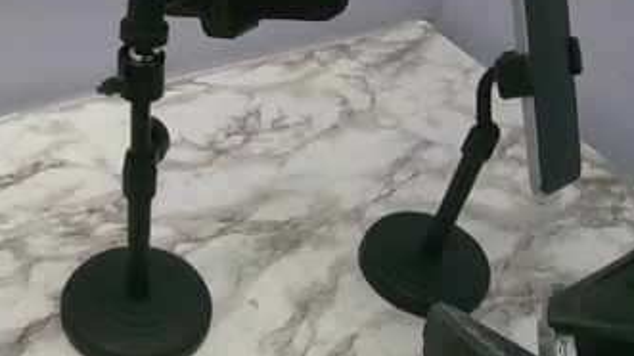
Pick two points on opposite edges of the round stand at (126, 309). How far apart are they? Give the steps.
Actual span ≈ 10.9 cm
Edge pixels: (60, 306), (209, 314)
Apparent span = sqrt((209 - 60)^2 + (314 - 306)^2) = 149 px
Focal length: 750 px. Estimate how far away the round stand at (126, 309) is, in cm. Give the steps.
Depth = focal length * actual span / apparent span = 750 * 10.9 / 149 = 54.9 cm
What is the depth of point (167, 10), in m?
0.415
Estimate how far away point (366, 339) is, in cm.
58.1
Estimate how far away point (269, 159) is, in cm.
72.0
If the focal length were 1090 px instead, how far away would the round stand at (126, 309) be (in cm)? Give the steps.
Depth = focal length * actual span / apparent span = 1090 * 10.9 / 149 = 79.7 cm
